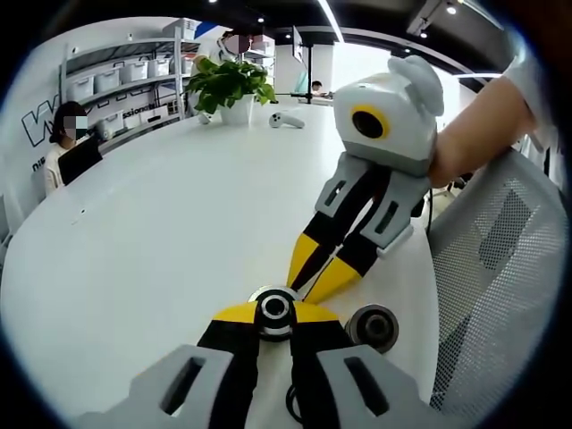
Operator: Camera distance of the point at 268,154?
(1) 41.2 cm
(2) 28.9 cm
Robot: 1
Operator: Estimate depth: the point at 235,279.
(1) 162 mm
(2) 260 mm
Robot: 1
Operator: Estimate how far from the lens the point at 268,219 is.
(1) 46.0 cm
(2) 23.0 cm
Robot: 2
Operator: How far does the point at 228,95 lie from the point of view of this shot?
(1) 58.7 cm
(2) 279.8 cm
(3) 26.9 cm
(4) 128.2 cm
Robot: 1
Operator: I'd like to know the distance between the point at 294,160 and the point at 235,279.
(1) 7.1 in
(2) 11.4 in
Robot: 2
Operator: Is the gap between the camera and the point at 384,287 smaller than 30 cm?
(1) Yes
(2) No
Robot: 1
